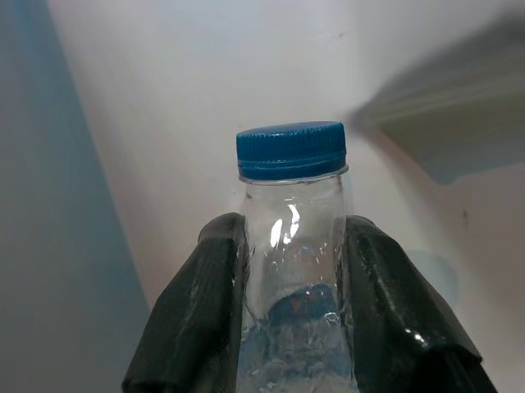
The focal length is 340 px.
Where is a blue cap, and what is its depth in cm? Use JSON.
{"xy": [291, 149], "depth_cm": 8.0}
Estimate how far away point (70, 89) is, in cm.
10.2
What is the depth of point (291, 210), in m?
0.089
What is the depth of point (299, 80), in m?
0.102
